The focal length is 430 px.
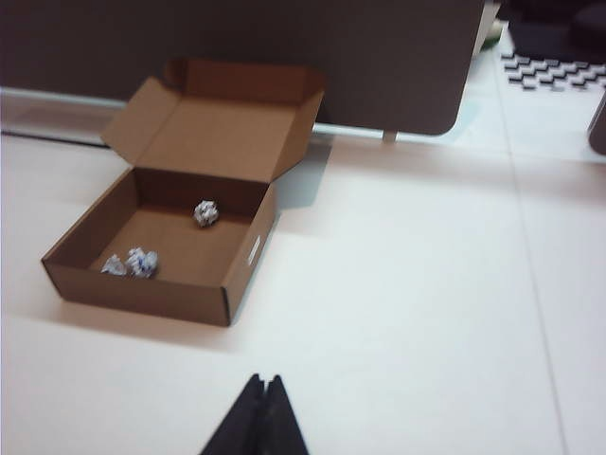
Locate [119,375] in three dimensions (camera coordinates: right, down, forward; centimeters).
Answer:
(-18.3, 14.5, 42.1)

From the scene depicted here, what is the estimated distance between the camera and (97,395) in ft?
1.33

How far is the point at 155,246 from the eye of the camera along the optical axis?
1.826ft

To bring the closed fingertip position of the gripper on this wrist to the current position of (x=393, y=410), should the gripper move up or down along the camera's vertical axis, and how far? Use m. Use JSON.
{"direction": "down", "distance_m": 0.133}

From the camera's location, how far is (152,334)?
1.502 feet

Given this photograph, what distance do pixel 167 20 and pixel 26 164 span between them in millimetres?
322

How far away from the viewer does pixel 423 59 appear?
0.65m

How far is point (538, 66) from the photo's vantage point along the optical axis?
1.01 m

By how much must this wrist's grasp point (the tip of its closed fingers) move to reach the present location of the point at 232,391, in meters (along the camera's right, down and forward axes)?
(-0.063, 0.119, 0.315)

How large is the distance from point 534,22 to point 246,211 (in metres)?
1.13

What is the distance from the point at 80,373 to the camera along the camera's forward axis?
42.2 cm

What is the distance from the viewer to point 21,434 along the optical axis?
1.233 feet

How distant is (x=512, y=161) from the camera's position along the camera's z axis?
71.5cm

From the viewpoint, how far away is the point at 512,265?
21.13 inches

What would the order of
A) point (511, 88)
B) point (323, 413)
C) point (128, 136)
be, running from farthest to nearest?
point (511, 88)
point (128, 136)
point (323, 413)

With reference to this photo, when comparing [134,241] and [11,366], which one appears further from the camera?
[134,241]

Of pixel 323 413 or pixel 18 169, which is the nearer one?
pixel 323 413

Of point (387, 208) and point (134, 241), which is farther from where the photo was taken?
point (387, 208)

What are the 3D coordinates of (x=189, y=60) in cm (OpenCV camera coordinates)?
(-19.3, -27.0, 70.3)

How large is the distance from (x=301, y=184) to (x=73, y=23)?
0.47 meters

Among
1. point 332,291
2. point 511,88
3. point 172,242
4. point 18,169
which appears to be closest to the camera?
point 332,291

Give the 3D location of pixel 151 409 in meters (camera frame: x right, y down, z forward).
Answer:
(-0.144, 0.168, 0.396)

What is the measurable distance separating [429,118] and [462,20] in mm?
155

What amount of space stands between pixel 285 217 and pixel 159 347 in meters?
0.24

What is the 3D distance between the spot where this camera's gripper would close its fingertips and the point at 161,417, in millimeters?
347

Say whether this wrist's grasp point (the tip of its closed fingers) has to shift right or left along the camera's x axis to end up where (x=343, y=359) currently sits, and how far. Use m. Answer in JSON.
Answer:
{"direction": "right", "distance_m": 0.044}

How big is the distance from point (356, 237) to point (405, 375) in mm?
202
